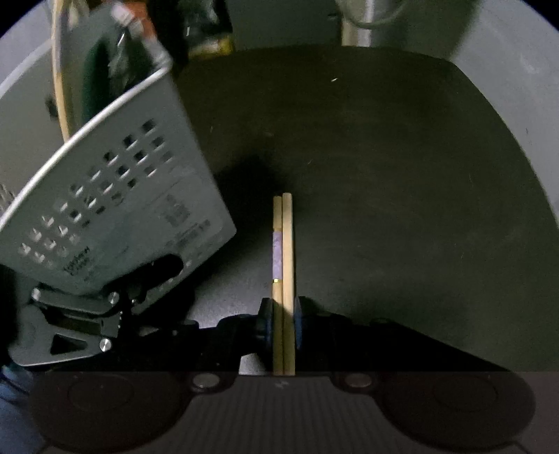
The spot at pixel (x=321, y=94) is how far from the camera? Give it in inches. 11.4 in
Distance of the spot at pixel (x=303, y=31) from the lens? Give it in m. 0.764 m
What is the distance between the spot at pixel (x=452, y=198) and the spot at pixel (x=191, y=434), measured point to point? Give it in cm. 27.0 cm
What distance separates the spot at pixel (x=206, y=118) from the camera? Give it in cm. 29.0 cm
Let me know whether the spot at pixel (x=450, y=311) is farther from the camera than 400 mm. no
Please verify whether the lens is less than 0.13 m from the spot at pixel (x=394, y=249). no
